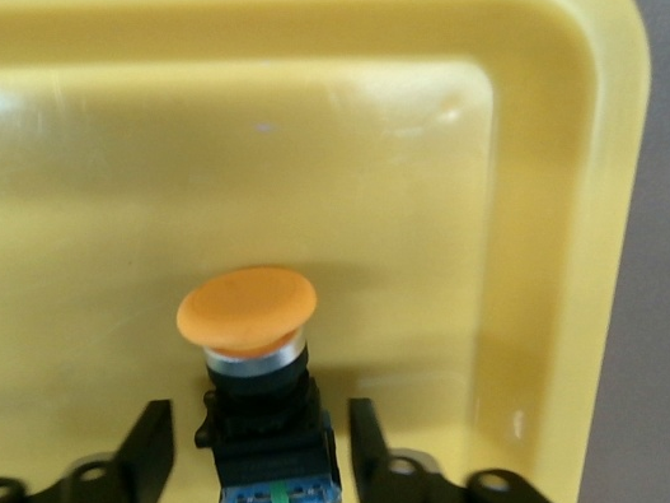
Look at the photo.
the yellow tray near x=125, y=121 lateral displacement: 3.7 cm left
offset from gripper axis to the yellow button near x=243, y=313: 0.3 cm left, 4.4 cm up
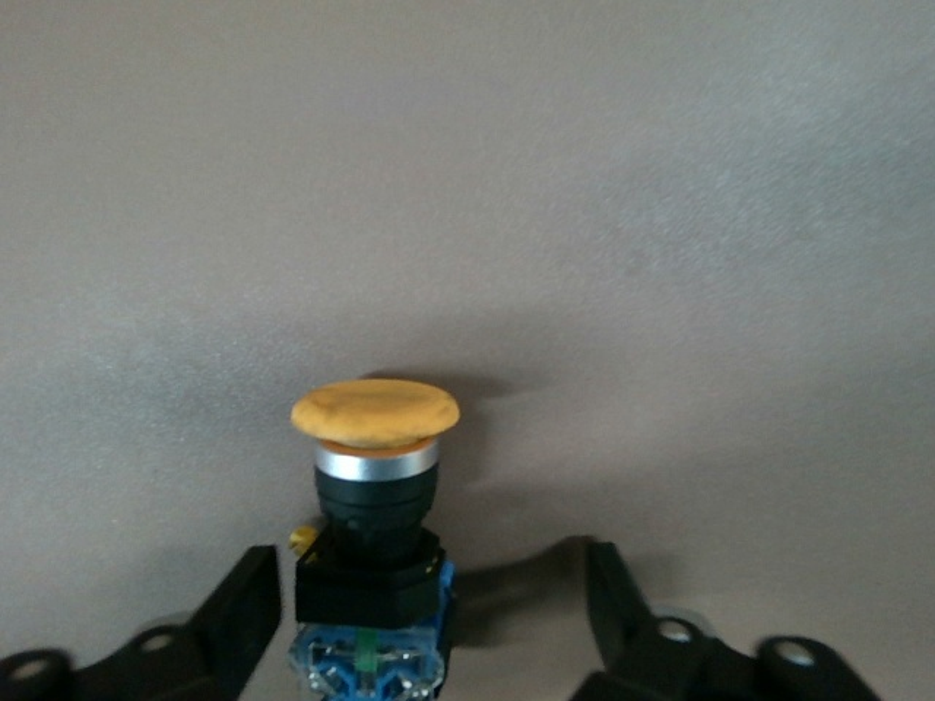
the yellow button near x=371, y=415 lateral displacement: 1.2 cm left
